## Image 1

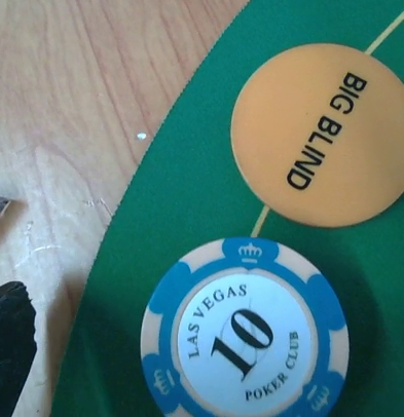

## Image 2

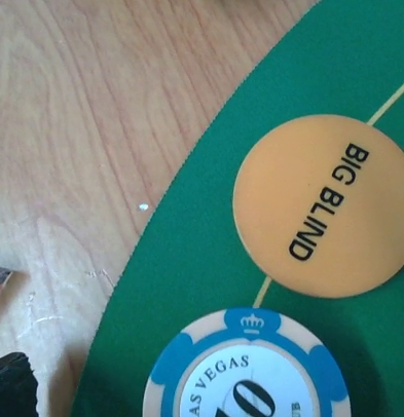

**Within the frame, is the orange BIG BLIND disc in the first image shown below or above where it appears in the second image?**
Above

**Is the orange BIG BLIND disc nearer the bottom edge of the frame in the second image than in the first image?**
Yes

